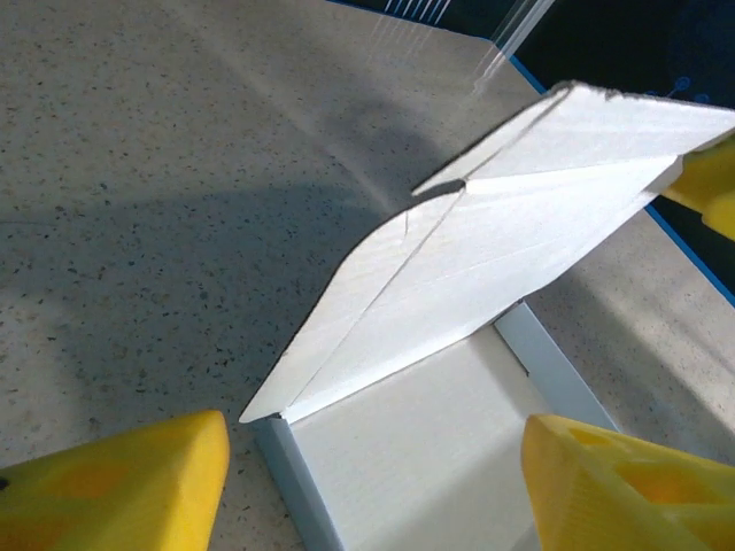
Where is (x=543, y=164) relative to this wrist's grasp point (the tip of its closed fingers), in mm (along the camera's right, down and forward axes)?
(43, -62, 19)

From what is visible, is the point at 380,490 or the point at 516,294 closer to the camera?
the point at 380,490

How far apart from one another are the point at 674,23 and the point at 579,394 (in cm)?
63.1

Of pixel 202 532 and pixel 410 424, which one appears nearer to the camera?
pixel 202 532

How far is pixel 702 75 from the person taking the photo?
622 mm

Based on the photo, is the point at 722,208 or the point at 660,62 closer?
the point at 722,208

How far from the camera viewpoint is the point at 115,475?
7.0 centimetres

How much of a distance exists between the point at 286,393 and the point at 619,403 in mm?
303

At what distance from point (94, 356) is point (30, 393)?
26 millimetres

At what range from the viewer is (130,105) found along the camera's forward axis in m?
0.288

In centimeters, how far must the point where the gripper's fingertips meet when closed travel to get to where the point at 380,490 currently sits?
14.6

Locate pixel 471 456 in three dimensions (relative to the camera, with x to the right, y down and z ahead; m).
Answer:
(0.060, 0.105, 0.256)

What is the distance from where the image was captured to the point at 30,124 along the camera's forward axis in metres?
0.245

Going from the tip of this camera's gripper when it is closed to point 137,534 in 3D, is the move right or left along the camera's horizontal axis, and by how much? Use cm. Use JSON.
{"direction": "left", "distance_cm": 3.3}

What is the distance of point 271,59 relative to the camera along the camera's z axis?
40.0 cm

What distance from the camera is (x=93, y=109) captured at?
10.69 inches

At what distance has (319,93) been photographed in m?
0.405

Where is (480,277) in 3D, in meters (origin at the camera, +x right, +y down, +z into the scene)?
(0.047, 0.001, 0.184)

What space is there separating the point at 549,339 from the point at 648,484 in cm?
24.7

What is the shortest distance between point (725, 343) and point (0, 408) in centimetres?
65.2

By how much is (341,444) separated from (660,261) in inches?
20.62

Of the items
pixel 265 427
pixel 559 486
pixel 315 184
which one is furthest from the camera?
pixel 315 184

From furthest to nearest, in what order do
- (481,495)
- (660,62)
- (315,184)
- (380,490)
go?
(660,62) → (315,184) → (481,495) → (380,490)

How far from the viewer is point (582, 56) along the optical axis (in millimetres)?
733

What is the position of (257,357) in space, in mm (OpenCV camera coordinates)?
(-57, 43, 230)

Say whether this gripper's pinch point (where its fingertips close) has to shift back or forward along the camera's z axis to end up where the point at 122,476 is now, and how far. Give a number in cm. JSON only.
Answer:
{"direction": "back", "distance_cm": 2.6}

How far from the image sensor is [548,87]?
2.569ft
